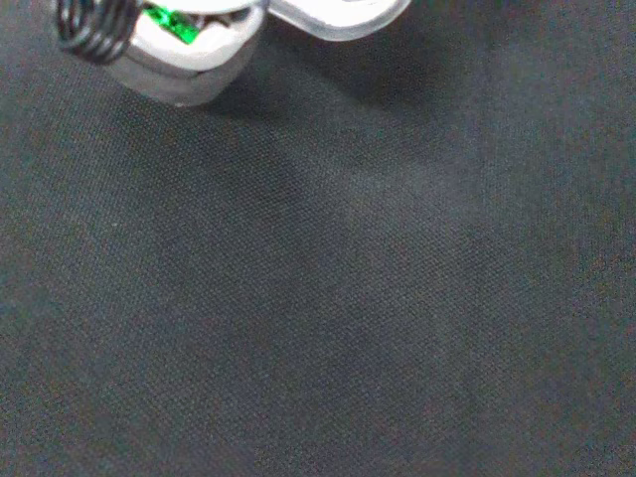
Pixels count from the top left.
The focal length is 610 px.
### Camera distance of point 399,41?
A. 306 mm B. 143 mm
B. 143 mm

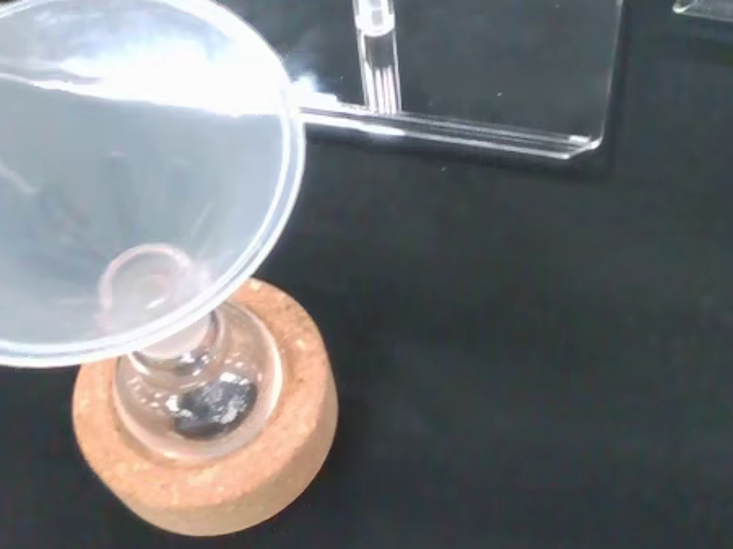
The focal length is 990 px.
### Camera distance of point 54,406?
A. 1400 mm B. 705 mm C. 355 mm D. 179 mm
C. 355 mm

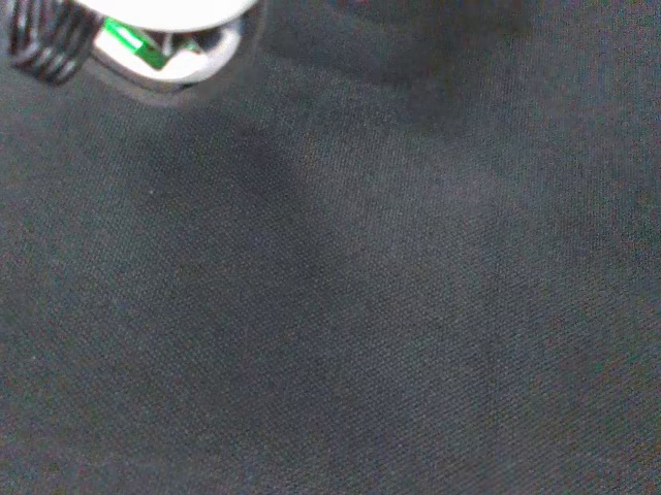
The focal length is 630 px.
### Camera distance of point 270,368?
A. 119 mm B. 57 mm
A. 119 mm

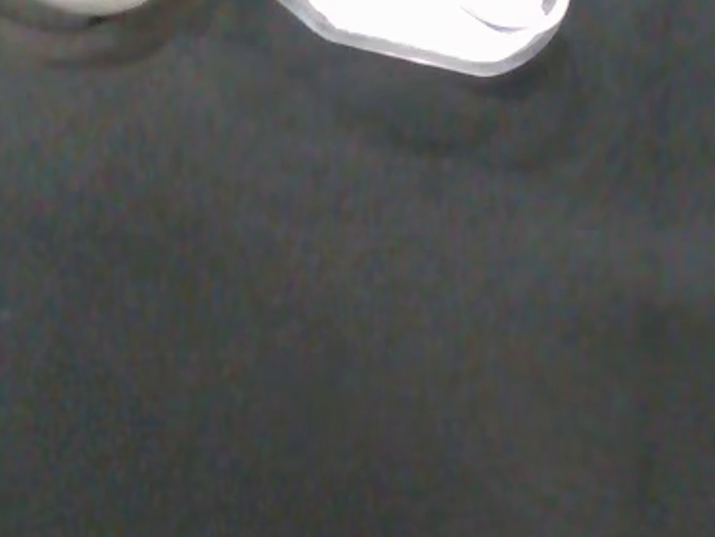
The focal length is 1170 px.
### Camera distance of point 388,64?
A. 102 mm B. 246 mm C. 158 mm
B. 246 mm

